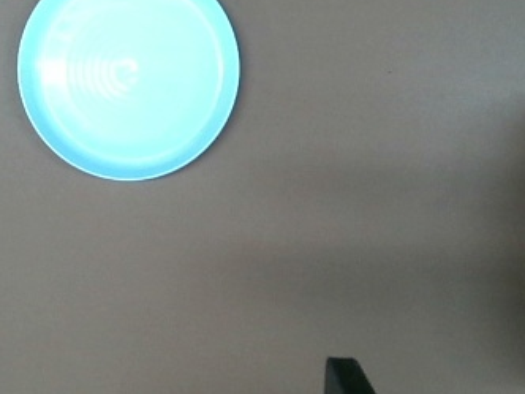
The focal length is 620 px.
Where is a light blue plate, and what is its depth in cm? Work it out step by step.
Pixel: (130, 59)
Edge pixels: (18, 68), (239, 68)
Size in pixels = 239 - 18 = 221 px
True size ≈ 18.5 cm
Distance from the camera = focal length * true size / size in pixels = 620 * 18.5 / 221 = 51.9 cm
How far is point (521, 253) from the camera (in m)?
0.53
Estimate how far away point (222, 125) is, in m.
0.51
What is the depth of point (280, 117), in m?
0.53
